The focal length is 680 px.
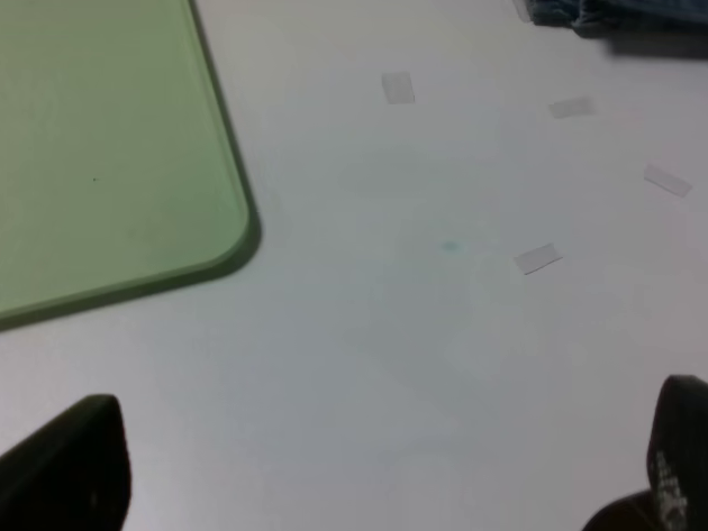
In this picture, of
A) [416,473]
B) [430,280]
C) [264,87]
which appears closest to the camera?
[416,473]

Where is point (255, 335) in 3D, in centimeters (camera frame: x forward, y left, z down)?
(37.8, 5.4, 3.9)

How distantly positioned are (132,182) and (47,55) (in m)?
0.13

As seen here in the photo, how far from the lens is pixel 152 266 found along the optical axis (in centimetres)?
39.2

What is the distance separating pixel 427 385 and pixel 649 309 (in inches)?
5.46

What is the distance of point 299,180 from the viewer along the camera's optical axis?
0.43 meters

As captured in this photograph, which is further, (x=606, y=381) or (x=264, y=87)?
(x=264, y=87)

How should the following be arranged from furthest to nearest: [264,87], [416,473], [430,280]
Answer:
[264,87] > [430,280] > [416,473]

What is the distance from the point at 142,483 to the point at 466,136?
0.29 m

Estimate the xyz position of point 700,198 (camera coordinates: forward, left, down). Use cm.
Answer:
(43.8, -22.0, -4.3)

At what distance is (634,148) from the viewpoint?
0.46 meters

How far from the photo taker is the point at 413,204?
427mm

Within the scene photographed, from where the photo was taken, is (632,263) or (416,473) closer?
(416,473)

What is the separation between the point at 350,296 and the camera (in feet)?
1.29

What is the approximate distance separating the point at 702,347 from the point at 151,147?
34.8cm

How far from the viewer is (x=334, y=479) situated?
1.117 ft

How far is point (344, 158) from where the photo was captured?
44.3 cm

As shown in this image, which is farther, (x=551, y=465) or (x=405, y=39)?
(x=405, y=39)

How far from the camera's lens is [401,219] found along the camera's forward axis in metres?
0.42

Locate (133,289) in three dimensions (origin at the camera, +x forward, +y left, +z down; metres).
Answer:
(0.388, 0.125, 0.013)

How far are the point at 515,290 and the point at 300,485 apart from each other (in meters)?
0.16

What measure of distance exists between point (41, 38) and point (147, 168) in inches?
5.58

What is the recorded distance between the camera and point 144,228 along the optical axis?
406 mm
